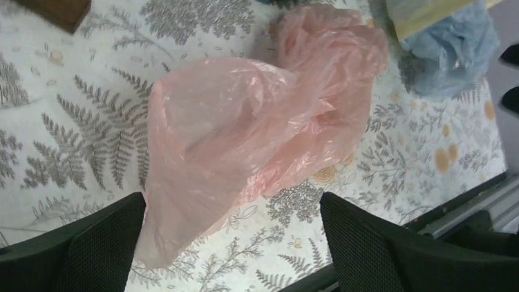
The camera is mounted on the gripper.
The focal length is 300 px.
> Turning the camera which way, right or left, would succeed in moving the small brown block at pixel (62, 5) toward the centre of the frame?
A. left
B. right
A.
> Sweeping right in the camera image, does the gripper travel away from or toward the small brown block at pixel (62, 5)?
A. toward
B. away from
B.
